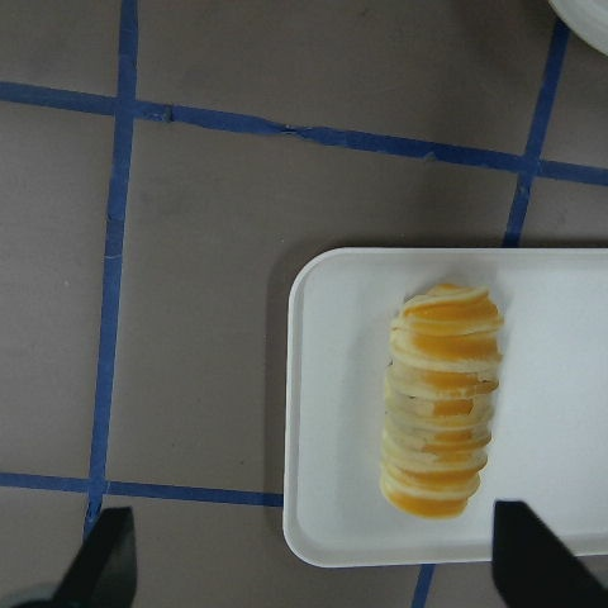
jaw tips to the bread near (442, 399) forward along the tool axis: 17.6 centimeters
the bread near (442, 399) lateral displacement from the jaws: right 8.8 centimeters
